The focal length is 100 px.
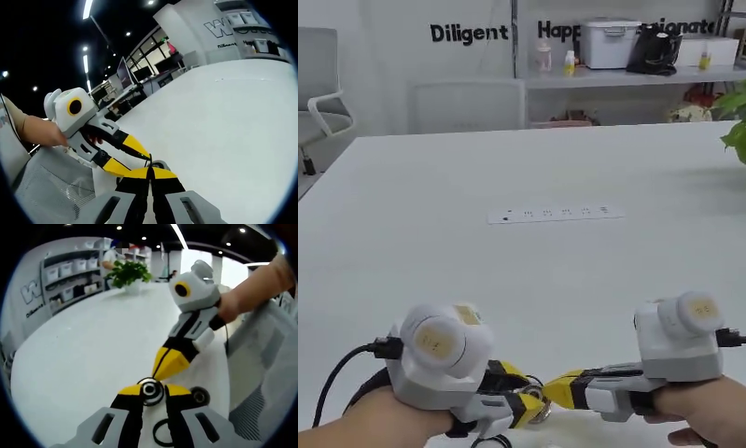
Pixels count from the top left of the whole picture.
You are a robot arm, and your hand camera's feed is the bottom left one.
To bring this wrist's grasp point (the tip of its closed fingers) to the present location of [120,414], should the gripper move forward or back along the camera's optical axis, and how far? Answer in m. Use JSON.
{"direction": "back", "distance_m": 0.064}

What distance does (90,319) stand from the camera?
1.259 feet

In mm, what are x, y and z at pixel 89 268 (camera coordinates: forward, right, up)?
(1400, -1350, 1487)

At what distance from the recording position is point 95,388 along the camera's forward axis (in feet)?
0.477

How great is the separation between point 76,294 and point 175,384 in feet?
7.656

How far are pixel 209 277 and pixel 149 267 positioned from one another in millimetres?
4594

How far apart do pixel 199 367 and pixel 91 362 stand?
240 millimetres

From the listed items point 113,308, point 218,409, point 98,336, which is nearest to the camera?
point 218,409

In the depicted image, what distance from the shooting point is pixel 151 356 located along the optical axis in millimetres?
213

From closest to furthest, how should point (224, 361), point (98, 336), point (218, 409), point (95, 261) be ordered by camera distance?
point (218, 409)
point (224, 361)
point (98, 336)
point (95, 261)

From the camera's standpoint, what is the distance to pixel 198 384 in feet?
0.504

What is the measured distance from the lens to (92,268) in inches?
55.53

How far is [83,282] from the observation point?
1.702 metres

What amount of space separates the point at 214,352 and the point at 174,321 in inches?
6.83

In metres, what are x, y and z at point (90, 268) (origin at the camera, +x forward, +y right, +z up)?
(1.427, -1.321, 1.511)

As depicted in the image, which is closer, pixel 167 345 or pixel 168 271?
pixel 167 345

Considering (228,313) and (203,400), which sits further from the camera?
(228,313)

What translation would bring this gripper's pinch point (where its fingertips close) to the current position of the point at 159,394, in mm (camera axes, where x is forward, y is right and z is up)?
(12, 7, -21)

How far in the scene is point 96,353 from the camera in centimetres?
22.1

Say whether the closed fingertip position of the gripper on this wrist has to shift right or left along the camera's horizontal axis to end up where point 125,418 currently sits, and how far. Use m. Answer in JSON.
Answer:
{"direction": "left", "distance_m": 0.021}

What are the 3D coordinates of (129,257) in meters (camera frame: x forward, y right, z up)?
(2.406, -0.748, 2.691)

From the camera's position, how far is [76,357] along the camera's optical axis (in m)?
0.204

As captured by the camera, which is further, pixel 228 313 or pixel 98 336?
pixel 98 336

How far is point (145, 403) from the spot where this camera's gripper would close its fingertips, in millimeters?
35

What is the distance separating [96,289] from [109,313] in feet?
7.321

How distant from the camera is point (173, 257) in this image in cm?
355.8

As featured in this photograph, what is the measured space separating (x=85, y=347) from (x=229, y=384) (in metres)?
0.366
